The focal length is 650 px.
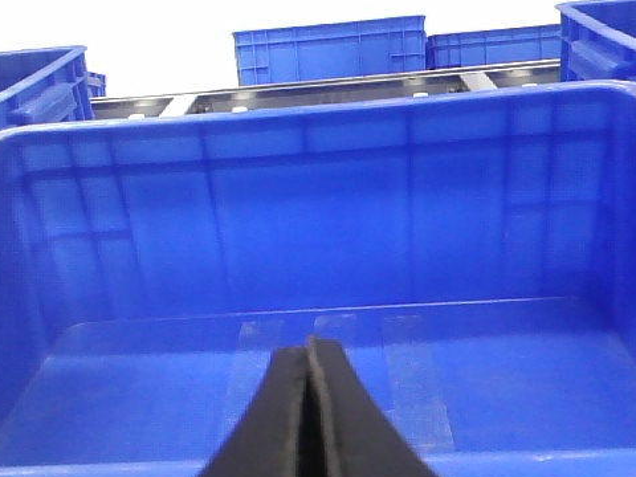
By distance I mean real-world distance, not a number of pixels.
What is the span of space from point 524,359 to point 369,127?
0.183 meters

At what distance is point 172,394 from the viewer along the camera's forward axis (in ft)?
1.416

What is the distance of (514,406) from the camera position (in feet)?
1.321

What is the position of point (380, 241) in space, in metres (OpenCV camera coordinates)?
(0.045, 0.002, 0.472)

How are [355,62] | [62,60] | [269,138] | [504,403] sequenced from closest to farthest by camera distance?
[504,403] < [269,138] < [62,60] < [355,62]

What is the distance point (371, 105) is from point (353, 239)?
9.9cm

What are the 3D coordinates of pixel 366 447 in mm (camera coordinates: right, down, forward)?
(6, 25, 81)

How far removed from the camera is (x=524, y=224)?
0.464 meters

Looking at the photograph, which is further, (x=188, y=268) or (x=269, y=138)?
(x=188, y=268)

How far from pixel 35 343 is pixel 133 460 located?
0.434 feet

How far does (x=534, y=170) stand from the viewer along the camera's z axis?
44.7 cm

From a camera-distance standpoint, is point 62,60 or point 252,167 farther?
point 62,60

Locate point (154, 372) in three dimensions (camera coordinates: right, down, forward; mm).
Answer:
(-113, 93, 451)

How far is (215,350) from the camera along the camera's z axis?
468mm

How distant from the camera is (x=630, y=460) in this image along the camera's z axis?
159 mm

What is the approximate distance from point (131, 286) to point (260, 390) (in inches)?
16.58

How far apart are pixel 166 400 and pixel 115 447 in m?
0.044

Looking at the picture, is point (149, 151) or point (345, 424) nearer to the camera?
point (345, 424)

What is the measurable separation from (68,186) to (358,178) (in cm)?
20.5

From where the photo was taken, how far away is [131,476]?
16.6 centimetres

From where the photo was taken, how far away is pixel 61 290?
0.490m

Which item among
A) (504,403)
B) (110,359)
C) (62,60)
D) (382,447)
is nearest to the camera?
(382,447)

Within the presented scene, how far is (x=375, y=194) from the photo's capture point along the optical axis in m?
0.454
